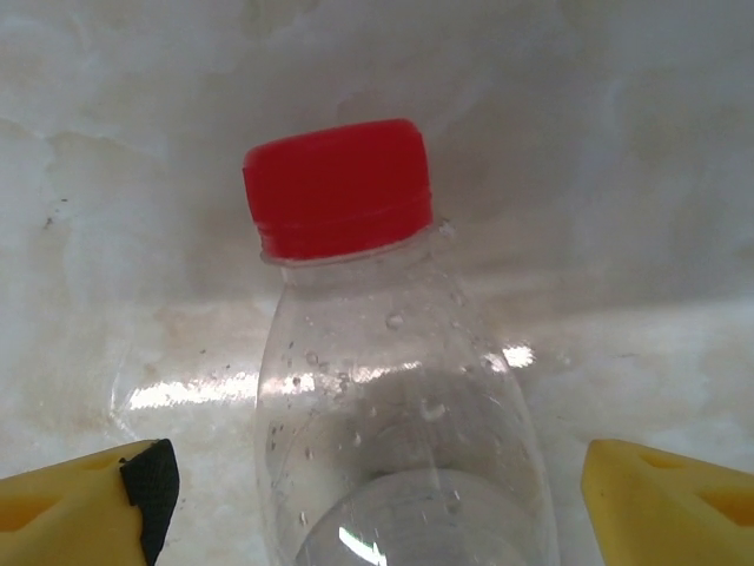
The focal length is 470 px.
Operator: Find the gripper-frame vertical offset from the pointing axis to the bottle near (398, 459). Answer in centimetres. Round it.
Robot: 2 centimetres down.
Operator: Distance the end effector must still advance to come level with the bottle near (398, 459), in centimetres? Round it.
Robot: Around 2 centimetres.
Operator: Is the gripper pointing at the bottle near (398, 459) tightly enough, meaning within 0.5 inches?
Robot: No.
